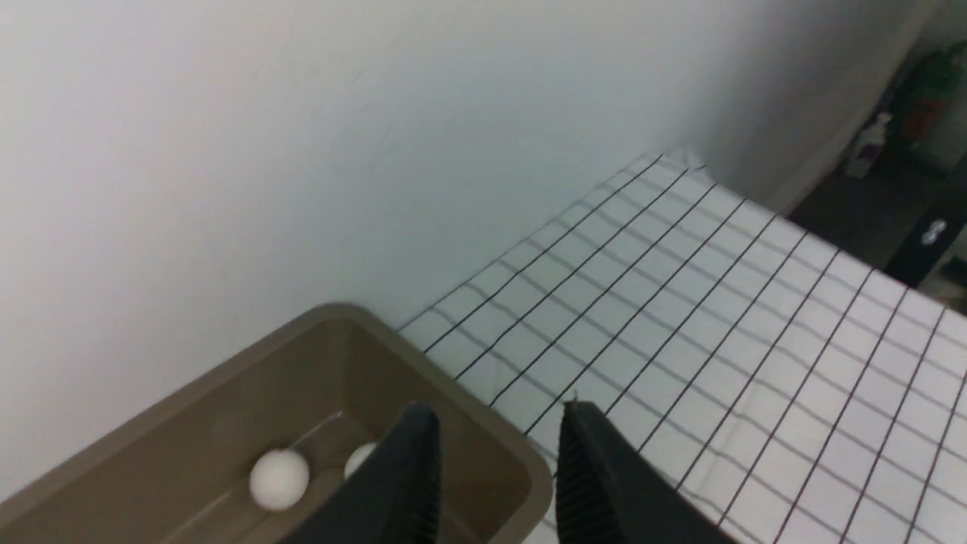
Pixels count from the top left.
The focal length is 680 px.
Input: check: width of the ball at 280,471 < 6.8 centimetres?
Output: yes
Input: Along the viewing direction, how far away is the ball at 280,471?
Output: 47.7 centimetres
